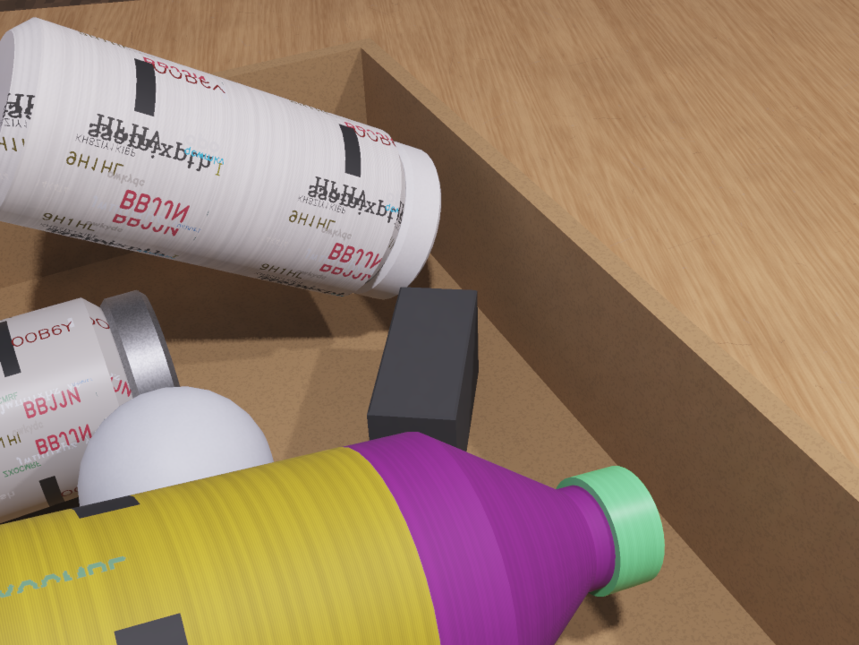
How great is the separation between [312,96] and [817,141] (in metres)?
0.259

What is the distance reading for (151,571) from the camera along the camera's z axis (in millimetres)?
203

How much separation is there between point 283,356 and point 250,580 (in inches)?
9.04

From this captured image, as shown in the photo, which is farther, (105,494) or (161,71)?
(161,71)

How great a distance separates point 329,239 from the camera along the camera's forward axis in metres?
0.370

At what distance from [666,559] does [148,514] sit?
18.5 cm

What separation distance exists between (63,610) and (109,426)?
0.120m

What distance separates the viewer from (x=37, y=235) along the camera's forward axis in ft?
1.547

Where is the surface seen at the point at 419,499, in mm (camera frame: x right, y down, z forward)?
(-2, 37, 226)

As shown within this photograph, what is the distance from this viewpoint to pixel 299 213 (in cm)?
36.0

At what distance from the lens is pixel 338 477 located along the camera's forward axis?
22.9 cm

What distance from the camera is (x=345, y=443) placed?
39.0 centimetres

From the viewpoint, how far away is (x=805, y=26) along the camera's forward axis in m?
0.675

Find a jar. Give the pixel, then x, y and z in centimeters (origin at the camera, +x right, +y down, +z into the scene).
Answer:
(69, 390), at (-11.1, 2.1, 33.7)

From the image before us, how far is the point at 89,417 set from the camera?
1.113 feet

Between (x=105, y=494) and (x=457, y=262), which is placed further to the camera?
(x=457, y=262)

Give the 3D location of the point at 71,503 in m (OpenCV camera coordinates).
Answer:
(-0.122, 0.061, 0.373)
